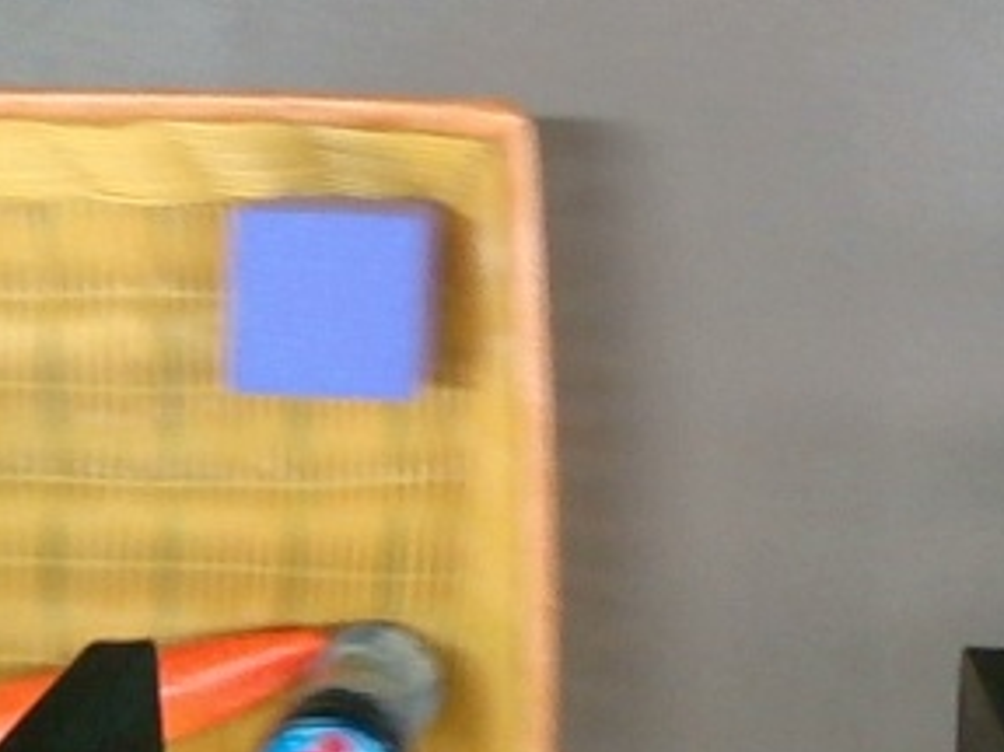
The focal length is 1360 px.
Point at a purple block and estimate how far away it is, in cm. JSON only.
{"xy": [334, 278], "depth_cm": 43.4}
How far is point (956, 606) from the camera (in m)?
0.511
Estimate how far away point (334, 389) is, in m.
0.436
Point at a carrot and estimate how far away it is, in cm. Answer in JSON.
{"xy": [218, 680], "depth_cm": 48.1}
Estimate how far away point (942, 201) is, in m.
0.503
